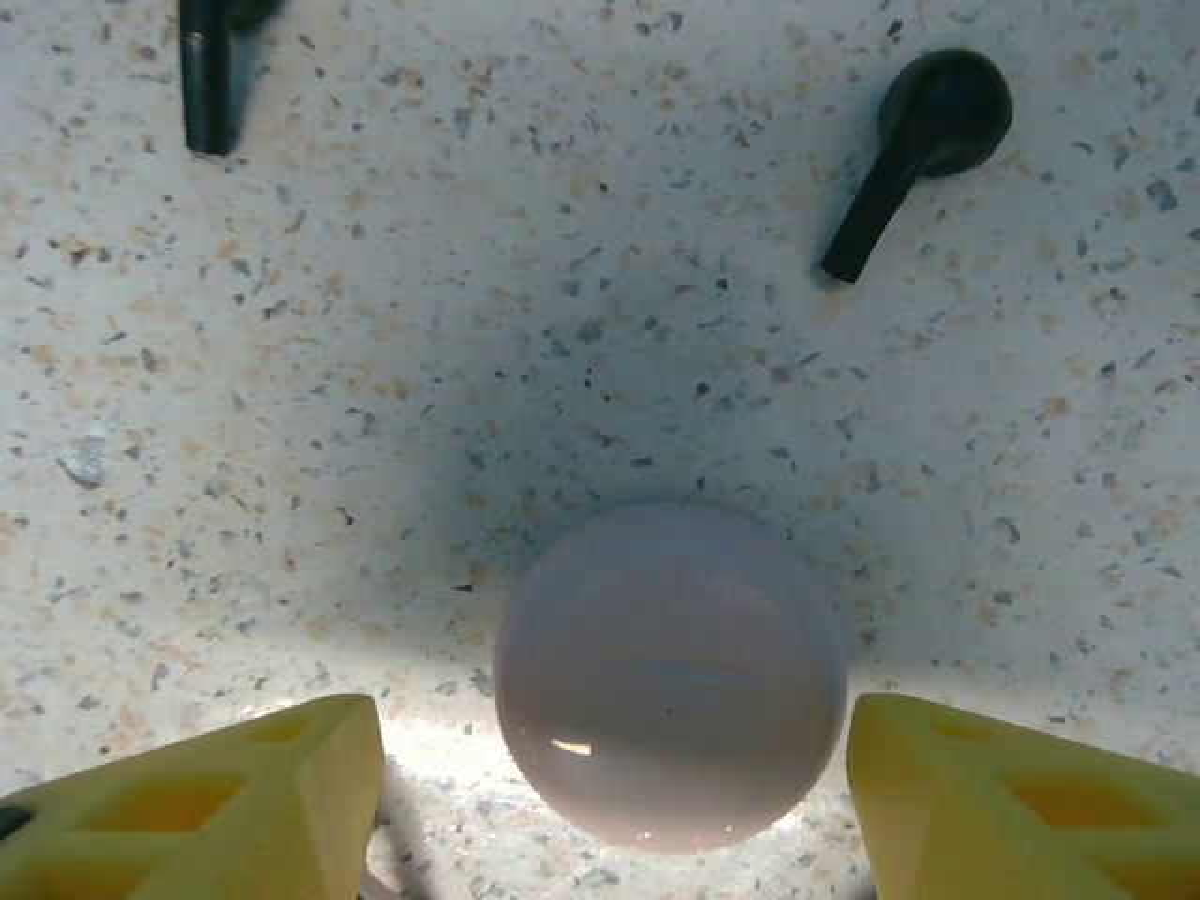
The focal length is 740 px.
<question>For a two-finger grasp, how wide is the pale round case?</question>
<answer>48 millimeters.</answer>
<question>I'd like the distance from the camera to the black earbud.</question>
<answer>95 millimeters.</answer>
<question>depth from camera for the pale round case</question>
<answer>96 millimeters.</answer>
